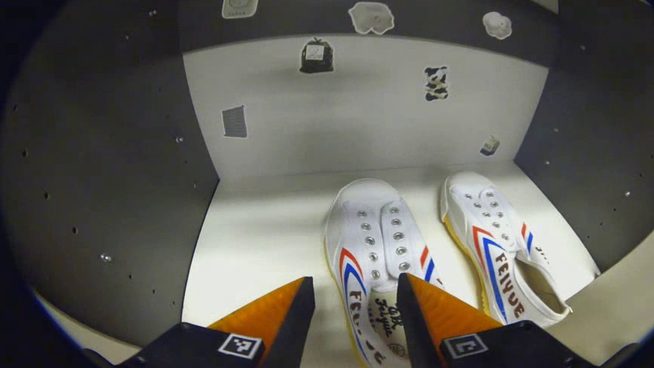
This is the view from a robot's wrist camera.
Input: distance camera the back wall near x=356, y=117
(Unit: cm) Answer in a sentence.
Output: From the lens, the back wall near x=356, y=117 is about 27.7cm away.
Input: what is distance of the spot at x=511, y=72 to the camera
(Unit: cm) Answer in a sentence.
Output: The z-distance from the camera to the spot at x=511, y=72 is 22.0cm.
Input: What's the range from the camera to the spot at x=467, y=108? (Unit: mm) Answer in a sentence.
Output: From the viewpoint of this photo, the spot at x=467, y=108 is 267mm away.
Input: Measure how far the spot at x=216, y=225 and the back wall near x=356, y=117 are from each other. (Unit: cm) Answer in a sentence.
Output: Going straight from the spot at x=216, y=225 to the back wall near x=356, y=117 covers 22.3cm.
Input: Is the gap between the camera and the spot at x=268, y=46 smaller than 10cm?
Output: No.
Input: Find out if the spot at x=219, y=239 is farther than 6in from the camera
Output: Yes.
